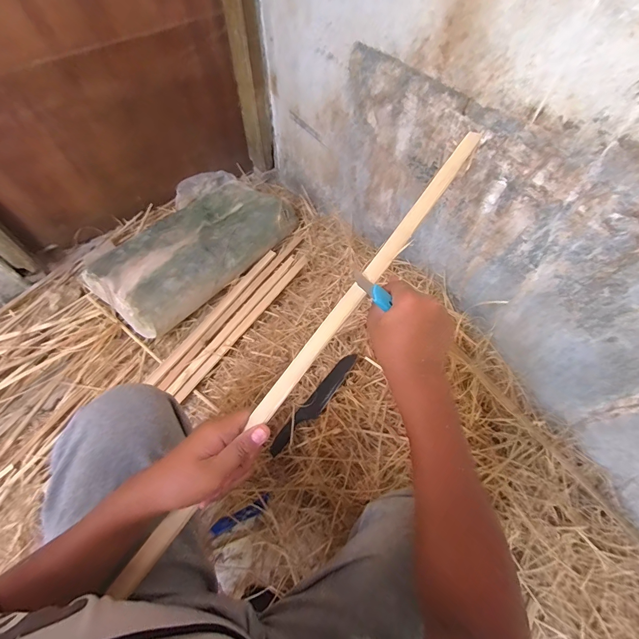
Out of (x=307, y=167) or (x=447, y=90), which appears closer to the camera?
(x=447, y=90)

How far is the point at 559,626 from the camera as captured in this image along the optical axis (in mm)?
635

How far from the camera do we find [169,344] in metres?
0.969

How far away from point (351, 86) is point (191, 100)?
0.571 m

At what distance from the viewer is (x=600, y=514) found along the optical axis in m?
0.692

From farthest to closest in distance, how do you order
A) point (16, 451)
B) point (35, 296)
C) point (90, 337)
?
point (35, 296) > point (90, 337) > point (16, 451)

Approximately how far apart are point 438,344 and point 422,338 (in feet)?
0.070

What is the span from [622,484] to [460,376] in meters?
0.377

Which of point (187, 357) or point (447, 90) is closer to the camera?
point (447, 90)

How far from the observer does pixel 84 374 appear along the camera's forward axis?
2.966 feet

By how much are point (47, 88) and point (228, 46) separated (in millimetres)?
494

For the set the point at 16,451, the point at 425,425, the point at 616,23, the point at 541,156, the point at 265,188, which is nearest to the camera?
the point at 425,425

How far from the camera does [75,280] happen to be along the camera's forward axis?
1057mm

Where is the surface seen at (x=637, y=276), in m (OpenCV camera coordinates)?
(0.470, -0.064, 0.506)

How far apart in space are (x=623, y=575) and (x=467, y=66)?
974 millimetres

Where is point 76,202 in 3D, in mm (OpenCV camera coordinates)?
(-775, -373, 1093)

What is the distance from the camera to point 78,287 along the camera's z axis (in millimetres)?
1049

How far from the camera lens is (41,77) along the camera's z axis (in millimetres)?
830

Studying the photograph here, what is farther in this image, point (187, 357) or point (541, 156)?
point (187, 357)

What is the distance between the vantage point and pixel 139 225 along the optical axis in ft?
3.891

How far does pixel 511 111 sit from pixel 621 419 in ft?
1.940

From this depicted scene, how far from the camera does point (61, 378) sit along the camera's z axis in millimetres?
896

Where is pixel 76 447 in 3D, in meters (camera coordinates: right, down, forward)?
(-0.298, 0.157, 0.421)
